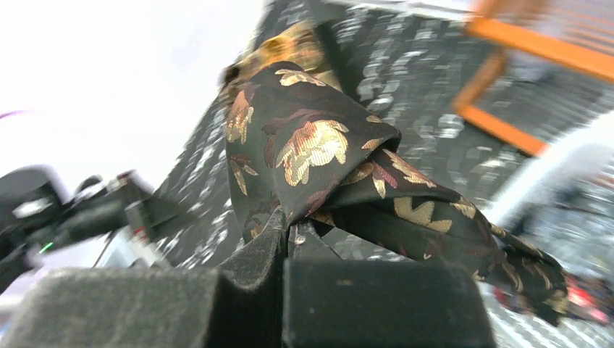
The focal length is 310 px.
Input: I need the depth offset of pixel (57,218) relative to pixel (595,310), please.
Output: 3.1 in more distance.
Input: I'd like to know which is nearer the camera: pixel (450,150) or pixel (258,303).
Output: Should be pixel (258,303).
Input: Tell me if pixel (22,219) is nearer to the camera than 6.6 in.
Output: no
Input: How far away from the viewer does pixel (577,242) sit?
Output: Around 13.4 in.
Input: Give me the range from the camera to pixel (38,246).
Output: Roughly 15.9 in.
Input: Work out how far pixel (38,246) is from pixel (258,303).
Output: Close to 19.4 in.
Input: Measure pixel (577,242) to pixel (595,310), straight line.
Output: Around 2.8 in.
